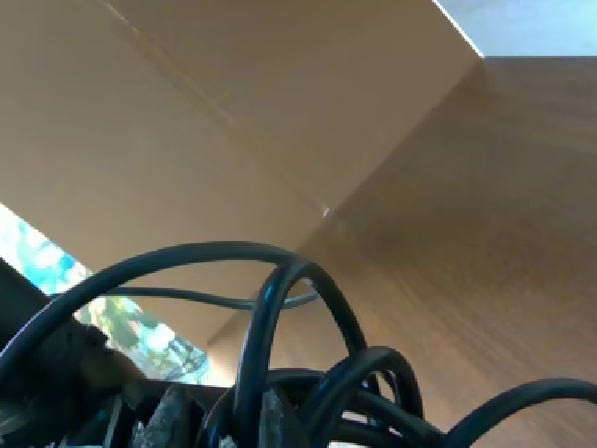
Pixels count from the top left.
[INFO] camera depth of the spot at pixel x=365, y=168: 1049 mm
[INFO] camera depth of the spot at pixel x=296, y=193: 1030 mm
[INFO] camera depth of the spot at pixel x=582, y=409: 462 mm
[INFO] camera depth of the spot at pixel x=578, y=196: 629 mm
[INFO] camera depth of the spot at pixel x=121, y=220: 962 mm
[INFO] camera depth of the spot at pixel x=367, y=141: 1033 mm
